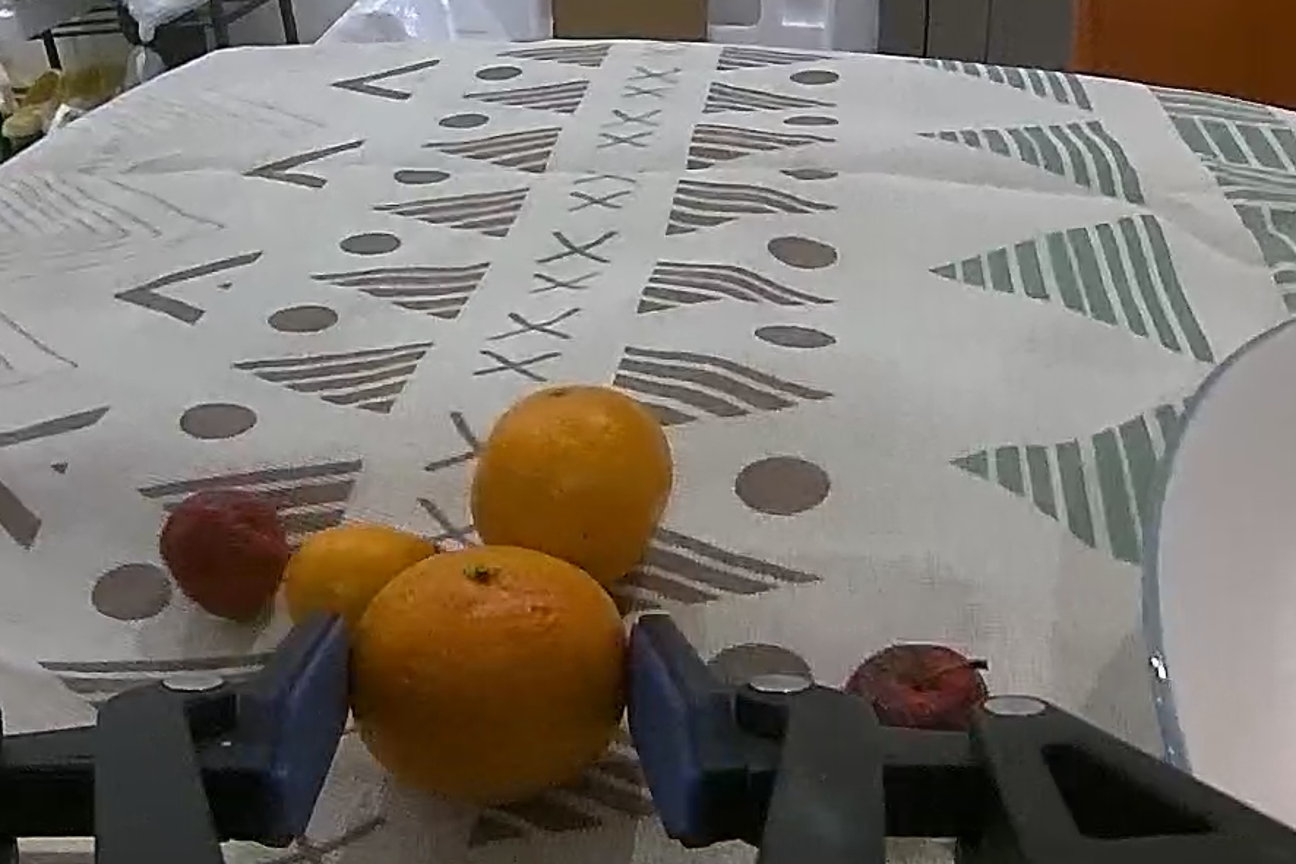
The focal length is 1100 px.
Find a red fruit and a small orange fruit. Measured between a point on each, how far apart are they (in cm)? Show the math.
Red fruit: pixel (224, 546), depth: about 19.8 cm
Small orange fruit: pixel (483, 658), depth: about 12.9 cm
Difference across the image: about 4.9 cm
Depth difference = 19.8 - 12.9 = 6.9 cm
Total distance = sqrt(difference across the image^2 + depth difference^2) = sqrt(4.9^2 + 6.9^2) = 8.5 cm
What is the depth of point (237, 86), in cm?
47.1
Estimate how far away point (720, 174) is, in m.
0.33
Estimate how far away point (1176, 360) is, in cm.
22.8
